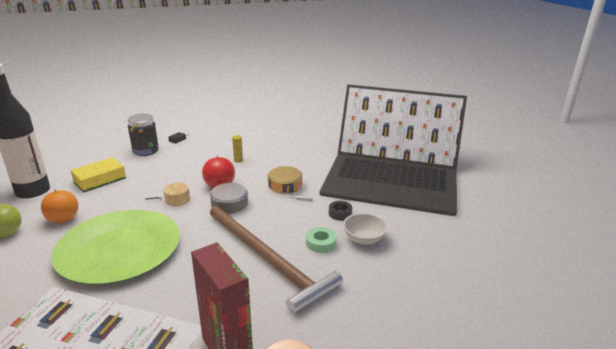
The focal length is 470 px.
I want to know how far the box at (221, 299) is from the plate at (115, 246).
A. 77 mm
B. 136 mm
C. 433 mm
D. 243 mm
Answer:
C. 433 mm
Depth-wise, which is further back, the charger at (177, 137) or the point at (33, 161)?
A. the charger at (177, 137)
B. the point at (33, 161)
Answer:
A. the charger at (177, 137)
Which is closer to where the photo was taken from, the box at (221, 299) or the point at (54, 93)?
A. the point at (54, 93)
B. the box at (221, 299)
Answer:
B. the box at (221, 299)
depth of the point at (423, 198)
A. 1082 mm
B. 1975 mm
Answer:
A. 1082 mm
